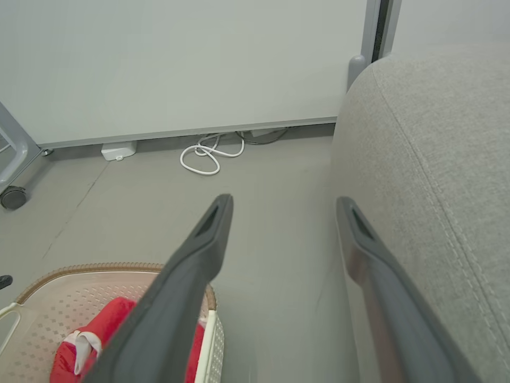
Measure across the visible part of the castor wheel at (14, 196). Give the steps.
Physical span: about 6.9 cm
Endpoints: (3, 207), (24, 188)
Apparent span = sqrt((24 - 3)^2 + (207 - 188)^2) = 28 px
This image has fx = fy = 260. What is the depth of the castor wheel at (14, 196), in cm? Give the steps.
Distance from the camera = focal length * physical span / apparent span = 260 * 6.9 / 28 = 64.1 cm
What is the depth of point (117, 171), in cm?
74.9
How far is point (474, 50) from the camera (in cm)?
30.5
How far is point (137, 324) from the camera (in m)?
0.057
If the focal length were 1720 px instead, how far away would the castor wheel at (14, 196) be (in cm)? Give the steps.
Distance from the camera = focal length * physical span / apparent span = 1720 * 6.9 / 28 = 423.9 cm
